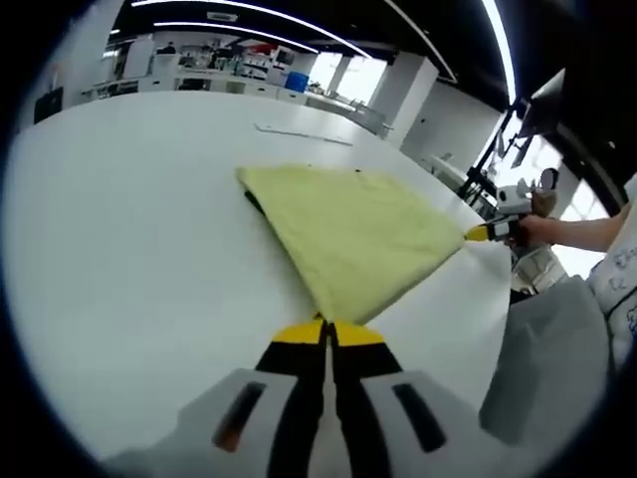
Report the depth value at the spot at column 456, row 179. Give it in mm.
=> 1888 millimeters
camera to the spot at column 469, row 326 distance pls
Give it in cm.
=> 18.9 centimeters
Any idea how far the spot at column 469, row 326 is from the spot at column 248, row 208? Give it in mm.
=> 283 millimeters
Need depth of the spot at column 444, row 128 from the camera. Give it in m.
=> 3.999 meters
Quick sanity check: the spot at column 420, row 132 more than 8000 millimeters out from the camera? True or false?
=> false
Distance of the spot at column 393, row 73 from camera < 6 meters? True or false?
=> true
